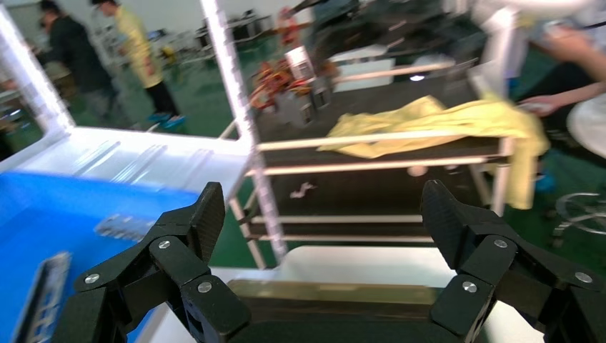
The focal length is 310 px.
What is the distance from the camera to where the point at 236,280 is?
723mm

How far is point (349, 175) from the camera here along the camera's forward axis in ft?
5.805

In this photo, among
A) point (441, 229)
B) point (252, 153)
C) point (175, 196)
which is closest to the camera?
point (441, 229)

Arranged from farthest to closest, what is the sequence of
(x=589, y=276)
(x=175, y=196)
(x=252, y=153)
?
(x=252, y=153) > (x=175, y=196) > (x=589, y=276)

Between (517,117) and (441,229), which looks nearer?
(441,229)

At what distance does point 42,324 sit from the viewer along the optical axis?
13.90 inches

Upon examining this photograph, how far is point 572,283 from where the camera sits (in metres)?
0.088

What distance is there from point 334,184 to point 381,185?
0.835ft

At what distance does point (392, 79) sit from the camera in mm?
1836

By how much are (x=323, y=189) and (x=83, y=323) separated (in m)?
1.619

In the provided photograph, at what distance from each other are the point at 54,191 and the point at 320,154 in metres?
0.884

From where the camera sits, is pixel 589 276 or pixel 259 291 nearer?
pixel 589 276

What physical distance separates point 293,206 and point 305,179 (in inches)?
9.14

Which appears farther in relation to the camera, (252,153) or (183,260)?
(252,153)

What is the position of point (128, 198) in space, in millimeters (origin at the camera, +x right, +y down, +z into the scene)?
(-279, 37, 494)

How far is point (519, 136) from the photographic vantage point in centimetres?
140.7

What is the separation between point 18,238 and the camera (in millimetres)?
501

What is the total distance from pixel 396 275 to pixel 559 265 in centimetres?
68.7

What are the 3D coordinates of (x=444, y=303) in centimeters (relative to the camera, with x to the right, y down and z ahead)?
(3.6, 3.2, 7.8)

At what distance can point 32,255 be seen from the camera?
1.547 ft

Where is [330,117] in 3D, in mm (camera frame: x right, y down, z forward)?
(127, -275, 1484)

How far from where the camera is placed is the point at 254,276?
2.442 feet
